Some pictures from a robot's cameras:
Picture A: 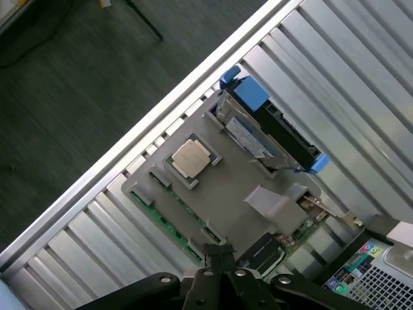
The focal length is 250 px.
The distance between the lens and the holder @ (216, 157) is 35.9 cm.
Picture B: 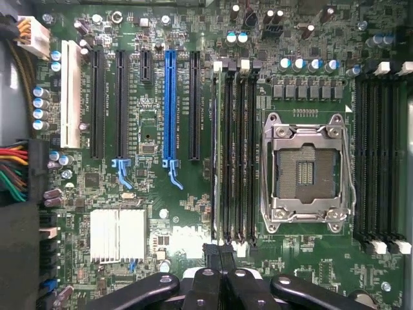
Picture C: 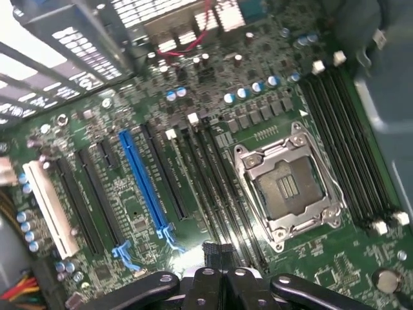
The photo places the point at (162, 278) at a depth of 9.0 cm.
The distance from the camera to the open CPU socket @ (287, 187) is 22.7 cm.
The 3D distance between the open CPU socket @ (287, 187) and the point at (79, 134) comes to 19.1 cm.
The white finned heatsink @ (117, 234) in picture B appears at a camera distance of 20.8 cm.
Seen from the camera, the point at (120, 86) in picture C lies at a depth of 22.5 cm.
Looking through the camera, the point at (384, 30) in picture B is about 22.1 cm away.
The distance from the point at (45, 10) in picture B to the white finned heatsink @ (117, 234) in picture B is 19.9 cm.
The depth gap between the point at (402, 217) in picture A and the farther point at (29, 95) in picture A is 83.8 cm.
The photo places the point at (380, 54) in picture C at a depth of 19.2 cm.
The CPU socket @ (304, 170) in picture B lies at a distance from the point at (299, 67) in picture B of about 8.7 cm.
